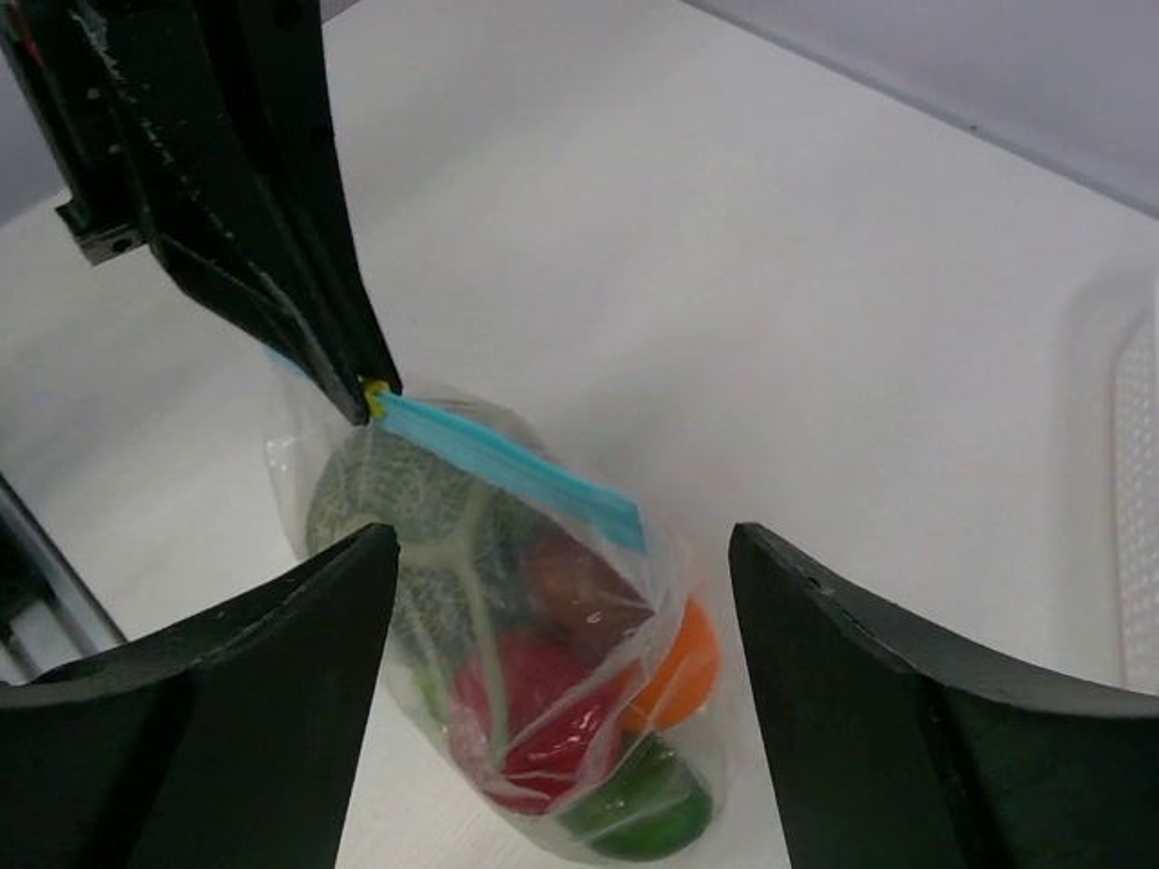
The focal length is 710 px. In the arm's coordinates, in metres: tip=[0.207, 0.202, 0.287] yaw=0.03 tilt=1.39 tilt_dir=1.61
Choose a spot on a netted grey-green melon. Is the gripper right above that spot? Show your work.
Netted grey-green melon: at (464, 533)
Where the gripper would land: (580, 658)
Offset right in the picture ≈ -0.039 m
Offset up in the picture ≈ 0.038 m
Picture right, in the arm's axes = (cos(yaw), sin(yaw)) = (cos(0.03), sin(0.03)) = (1.000, 0.030)
Picture up, in the arm's axes = (-sin(yaw), cos(yaw)) = (-0.030, 1.000)
Move = offset right × picture right + offset up × picture up = -0.039 × (1.000, 0.030) + 0.038 × (-0.030, 1.000) = (-0.040, 0.037) m
New position = tip + move = (0.207, 0.202) + (-0.040, 0.037) = (0.167, 0.239) m
Length of the move = √((-0.040)² + 0.037²) = 0.054 m
Lined up (within 0.02 m)? 0.054 ≥ 0.02, so no
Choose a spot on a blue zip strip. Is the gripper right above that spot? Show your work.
Blue zip strip: at (460, 442)
Where the gripper would land: (580, 658)
Offset right in the picture ≈ -0.030 m
Offset up in the picture ≈ 0.041 m
Picture right, in the arm's axes = (cos(yaw), sin(yaw)) = (cos(0.03), sin(0.03)) = (1.000, 0.030)
Picture up, in the arm's axes = (-sin(yaw), cos(yaw)) = (-0.030, 1.000)
Move = offset right × picture right + offset up × picture up = -0.030 × (1.000, 0.030) + 0.041 × (-0.030, 1.000) = (-0.031, 0.040) m
New position = tip + move = (0.207, 0.202) + (-0.031, 0.040) = (0.176, 0.242) m
Length of the move = √((-0.031)² + 0.040²) = 0.051 m
Lined up (within 0.02 m)? 0.051 ≥ 0.02, so no
